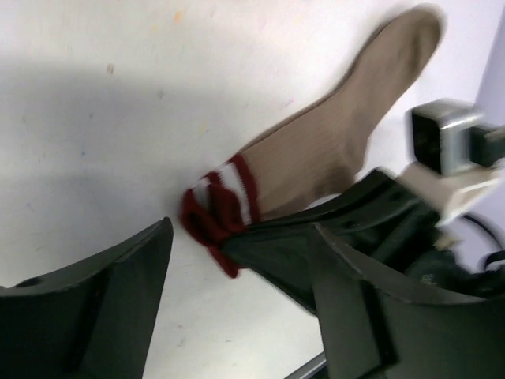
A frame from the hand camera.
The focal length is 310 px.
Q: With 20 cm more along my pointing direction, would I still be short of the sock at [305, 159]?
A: No.
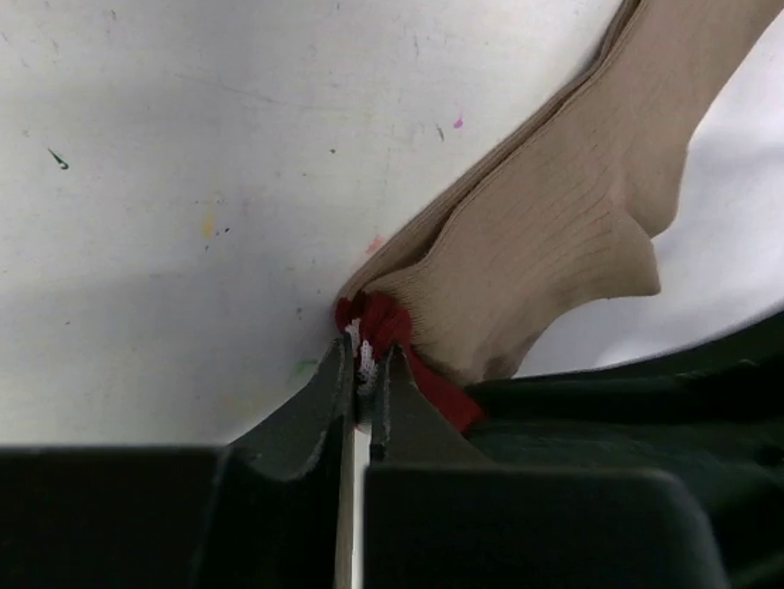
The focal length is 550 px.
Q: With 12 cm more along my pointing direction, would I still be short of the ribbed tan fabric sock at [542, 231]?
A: No.
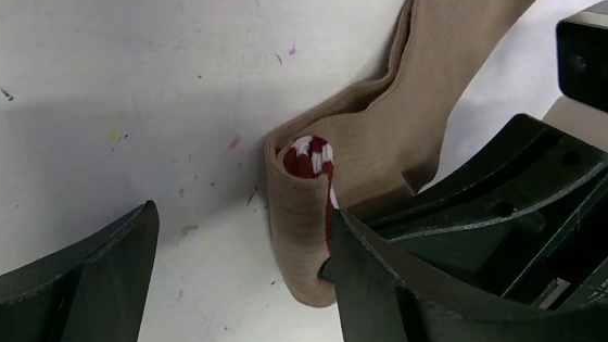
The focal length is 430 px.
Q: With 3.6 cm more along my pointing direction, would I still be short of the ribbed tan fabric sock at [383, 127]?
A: Yes.
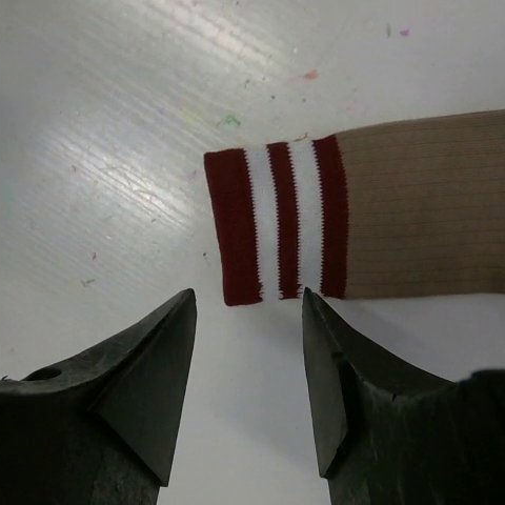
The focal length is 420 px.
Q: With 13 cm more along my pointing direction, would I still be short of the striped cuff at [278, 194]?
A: No.
